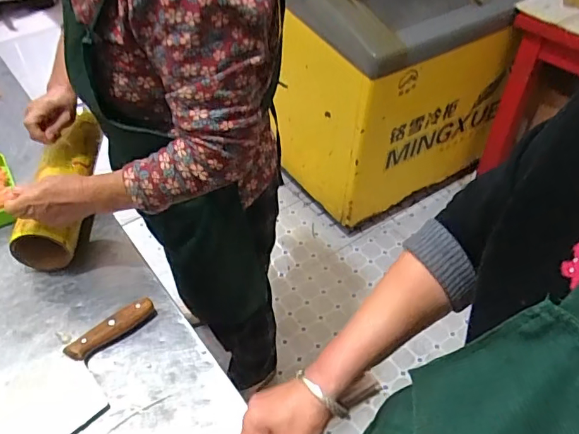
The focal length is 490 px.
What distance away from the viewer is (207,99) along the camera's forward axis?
57.0 cm

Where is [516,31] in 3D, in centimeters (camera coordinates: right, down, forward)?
(68.4, -56.1, 149.5)

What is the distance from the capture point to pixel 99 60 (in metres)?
0.616

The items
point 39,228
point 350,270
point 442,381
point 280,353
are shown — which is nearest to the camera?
point 442,381

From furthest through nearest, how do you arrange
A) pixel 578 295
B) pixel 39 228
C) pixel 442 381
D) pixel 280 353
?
pixel 280 353 → pixel 39 228 → pixel 442 381 → pixel 578 295

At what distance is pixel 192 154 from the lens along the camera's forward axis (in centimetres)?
60.6

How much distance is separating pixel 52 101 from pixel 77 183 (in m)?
0.199

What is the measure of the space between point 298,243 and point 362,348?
1309 millimetres

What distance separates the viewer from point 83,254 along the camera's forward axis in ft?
2.519

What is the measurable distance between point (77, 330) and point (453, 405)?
547 mm

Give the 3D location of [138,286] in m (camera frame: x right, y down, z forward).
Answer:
(-0.232, 0.107, 0.736)

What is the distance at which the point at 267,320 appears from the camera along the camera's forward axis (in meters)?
1.130

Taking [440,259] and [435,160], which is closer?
[440,259]

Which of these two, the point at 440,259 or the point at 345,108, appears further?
the point at 345,108

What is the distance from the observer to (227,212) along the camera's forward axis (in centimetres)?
84.6

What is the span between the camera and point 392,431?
0.469 metres

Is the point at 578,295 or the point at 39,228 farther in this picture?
the point at 39,228

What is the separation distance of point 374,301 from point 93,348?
1.299 feet

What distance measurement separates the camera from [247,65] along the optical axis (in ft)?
1.878

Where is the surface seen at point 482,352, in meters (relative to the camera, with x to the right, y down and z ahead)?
(0.118, 0.084, 0.303)

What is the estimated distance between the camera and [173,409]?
0.608 metres

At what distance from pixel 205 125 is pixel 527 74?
130.7 cm

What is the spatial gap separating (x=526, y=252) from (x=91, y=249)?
67.2cm
